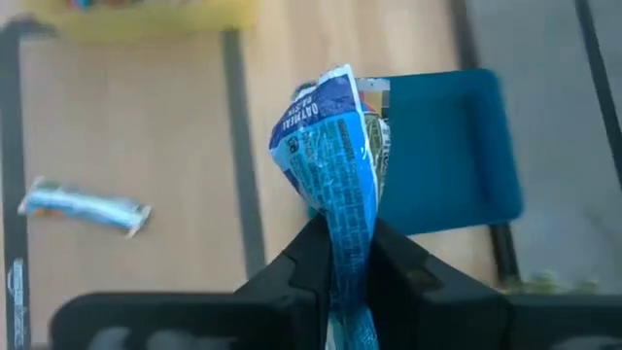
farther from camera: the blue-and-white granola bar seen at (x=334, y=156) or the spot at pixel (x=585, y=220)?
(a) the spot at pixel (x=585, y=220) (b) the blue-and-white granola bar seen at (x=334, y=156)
a

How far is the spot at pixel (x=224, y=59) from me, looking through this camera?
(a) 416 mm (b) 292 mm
a

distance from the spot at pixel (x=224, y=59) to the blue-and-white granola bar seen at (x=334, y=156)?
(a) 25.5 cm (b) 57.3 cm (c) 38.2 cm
c

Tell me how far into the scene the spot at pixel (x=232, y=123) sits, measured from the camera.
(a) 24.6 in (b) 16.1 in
b

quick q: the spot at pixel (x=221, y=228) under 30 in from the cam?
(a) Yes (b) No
a

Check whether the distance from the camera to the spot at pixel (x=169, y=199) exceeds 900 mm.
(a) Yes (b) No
b

